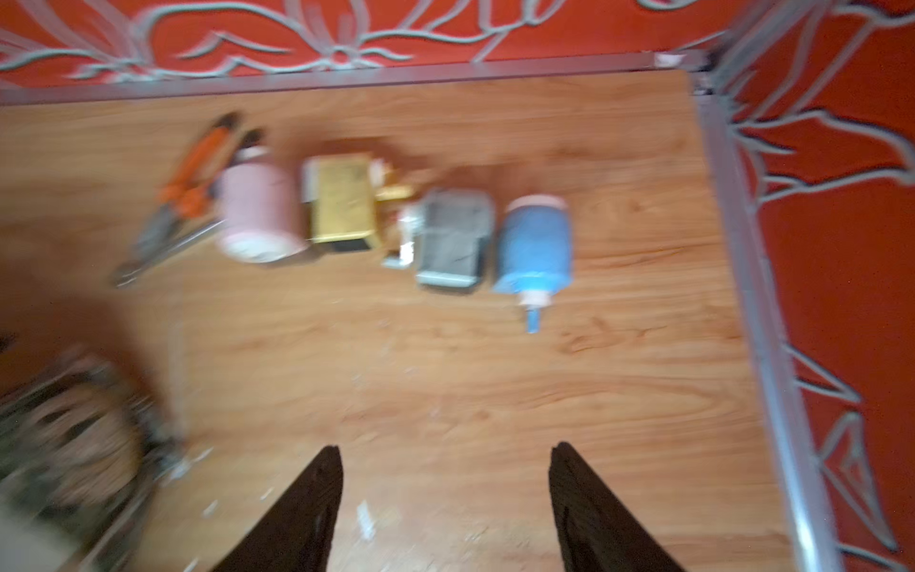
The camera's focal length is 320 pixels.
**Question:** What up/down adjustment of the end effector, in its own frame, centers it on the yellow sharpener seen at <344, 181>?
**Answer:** It's 3.2 cm up in the gripper's frame.

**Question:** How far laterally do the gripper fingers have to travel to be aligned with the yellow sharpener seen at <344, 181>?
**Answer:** I'd say 9.7 cm to the left.

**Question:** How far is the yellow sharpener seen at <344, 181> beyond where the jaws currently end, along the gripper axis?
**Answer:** About 23.5 cm along the axis.

